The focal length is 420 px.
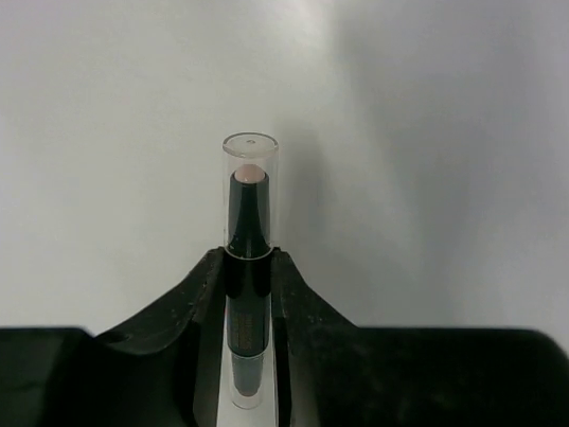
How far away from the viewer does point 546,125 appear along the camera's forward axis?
0.155m

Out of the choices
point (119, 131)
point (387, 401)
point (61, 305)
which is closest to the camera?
point (387, 401)

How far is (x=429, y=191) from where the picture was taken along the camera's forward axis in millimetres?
172

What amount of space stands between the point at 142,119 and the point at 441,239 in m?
0.141

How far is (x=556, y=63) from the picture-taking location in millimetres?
147

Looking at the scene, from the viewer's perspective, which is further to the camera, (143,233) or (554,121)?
(143,233)

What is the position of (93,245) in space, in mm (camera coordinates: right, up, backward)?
(-100, -17, -214)

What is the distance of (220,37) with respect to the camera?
16.4 cm

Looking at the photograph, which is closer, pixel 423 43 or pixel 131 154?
pixel 423 43

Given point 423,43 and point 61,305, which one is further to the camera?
point 61,305

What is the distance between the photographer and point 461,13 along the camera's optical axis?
0.146 metres

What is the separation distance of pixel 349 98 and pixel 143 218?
0.113m

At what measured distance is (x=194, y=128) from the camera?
0.180 metres

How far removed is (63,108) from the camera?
0.188m

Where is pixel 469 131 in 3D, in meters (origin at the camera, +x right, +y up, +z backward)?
(0.071, 0.031, -0.160)

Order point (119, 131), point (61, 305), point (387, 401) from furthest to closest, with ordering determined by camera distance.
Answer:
point (61, 305)
point (119, 131)
point (387, 401)

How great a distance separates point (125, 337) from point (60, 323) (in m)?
0.201

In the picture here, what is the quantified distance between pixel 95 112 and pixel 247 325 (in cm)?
12.1

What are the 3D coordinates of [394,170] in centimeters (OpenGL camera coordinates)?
(4.5, 1.8, -17.1)

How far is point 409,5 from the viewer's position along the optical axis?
0.148 metres

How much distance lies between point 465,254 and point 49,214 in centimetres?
20.4

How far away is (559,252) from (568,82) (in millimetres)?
67

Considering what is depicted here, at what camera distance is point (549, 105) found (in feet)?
0.498
